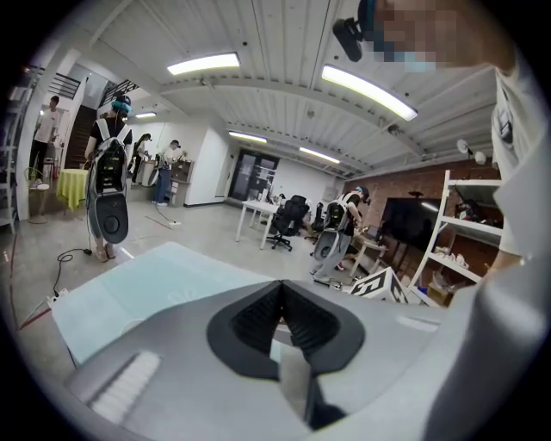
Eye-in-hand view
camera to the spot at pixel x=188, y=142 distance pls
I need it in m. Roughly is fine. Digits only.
2.9

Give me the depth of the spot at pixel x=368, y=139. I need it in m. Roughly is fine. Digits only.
2.0

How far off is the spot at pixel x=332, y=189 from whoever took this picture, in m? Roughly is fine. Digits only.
4.2

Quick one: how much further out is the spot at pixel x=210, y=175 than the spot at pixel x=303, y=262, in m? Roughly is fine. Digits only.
1.4

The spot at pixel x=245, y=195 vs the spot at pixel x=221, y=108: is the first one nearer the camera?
Nope.

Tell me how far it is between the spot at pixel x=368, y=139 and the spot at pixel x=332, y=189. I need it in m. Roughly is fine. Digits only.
2.3

